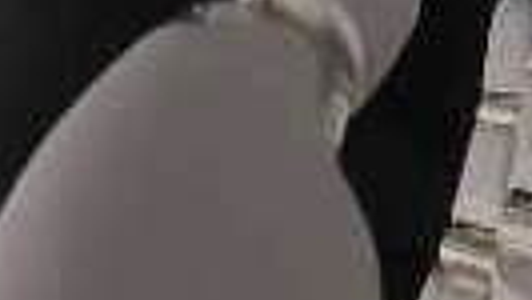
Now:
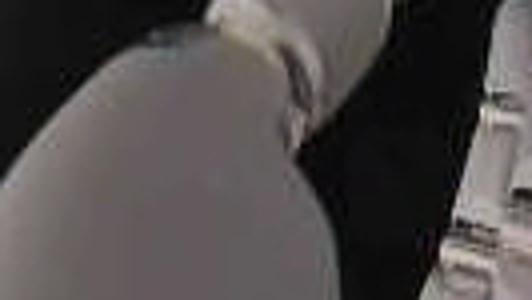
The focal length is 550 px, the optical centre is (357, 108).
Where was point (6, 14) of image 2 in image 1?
[68, 45]
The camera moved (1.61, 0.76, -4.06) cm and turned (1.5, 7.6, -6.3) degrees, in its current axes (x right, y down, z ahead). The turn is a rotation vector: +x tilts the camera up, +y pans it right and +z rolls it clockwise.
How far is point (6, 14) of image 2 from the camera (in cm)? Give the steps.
Same point in image 1: (68, 45)
Lens distortion: too large to triangulate
Estimated depth ≈ 90.5 cm
